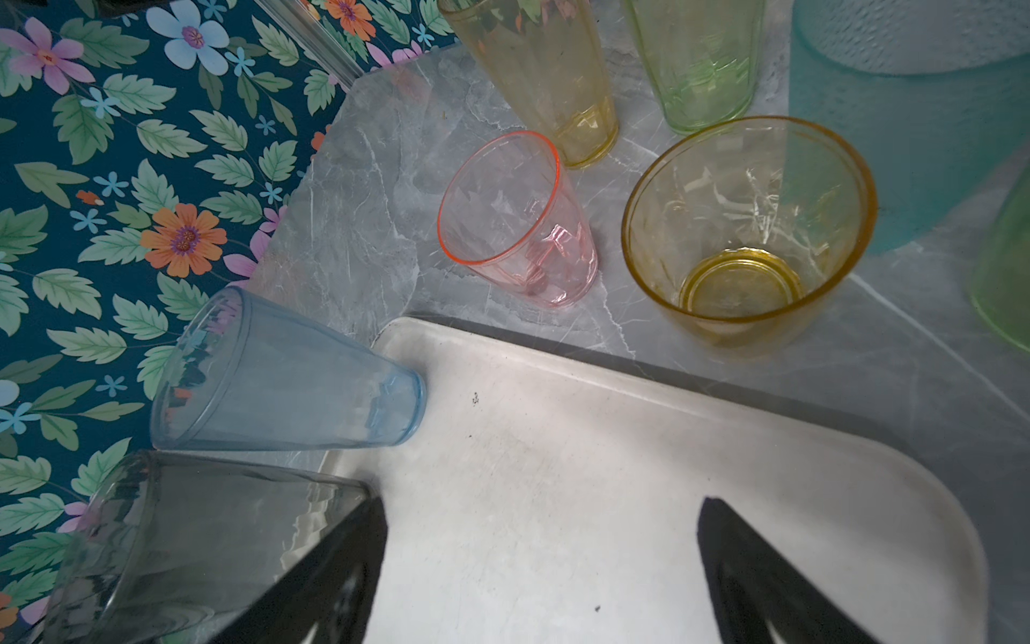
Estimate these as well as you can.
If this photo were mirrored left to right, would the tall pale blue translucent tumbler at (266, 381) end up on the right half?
Yes
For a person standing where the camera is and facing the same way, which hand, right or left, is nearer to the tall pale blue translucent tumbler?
Left
